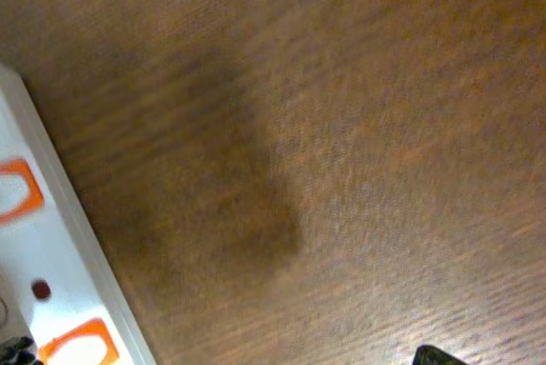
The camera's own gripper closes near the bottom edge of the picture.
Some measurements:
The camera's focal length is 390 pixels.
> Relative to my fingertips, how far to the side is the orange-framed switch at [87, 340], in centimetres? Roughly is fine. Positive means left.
4
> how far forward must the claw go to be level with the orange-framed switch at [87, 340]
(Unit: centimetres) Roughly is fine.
2
